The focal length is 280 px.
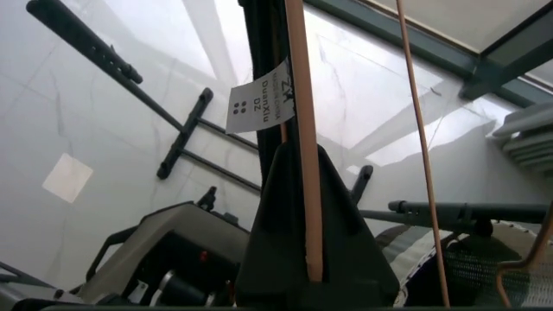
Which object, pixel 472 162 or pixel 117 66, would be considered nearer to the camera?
pixel 117 66

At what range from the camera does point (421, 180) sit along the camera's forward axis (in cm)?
111.8

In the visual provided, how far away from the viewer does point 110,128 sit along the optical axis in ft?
3.710

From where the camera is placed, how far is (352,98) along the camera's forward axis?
1.153 m

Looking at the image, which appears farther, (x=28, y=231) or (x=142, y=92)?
(x=28, y=231)

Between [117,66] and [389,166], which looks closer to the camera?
[117,66]

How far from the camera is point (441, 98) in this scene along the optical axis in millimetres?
1152

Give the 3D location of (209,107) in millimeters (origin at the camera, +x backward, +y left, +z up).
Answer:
(-1148, 267, 195)

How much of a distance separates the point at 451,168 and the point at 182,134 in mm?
1075

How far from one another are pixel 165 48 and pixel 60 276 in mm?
977

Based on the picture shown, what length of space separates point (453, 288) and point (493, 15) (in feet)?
3.167

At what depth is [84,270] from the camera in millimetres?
1049

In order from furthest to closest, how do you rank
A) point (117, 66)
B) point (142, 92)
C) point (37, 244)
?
1. point (37, 244)
2. point (142, 92)
3. point (117, 66)

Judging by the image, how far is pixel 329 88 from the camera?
115.8cm

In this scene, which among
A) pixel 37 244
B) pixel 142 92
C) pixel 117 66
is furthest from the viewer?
pixel 37 244

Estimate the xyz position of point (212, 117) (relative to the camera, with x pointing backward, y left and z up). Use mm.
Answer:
(-1144, 255, 152)

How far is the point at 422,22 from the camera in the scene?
43.86 inches

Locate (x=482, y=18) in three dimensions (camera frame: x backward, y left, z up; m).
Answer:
(-0.992, -0.741, 0.488)

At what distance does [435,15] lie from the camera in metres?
1.065

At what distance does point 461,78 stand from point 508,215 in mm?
1038

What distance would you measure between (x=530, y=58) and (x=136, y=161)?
55.51 inches

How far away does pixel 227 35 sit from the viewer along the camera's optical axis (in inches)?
46.62

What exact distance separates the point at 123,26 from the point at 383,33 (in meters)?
1.091
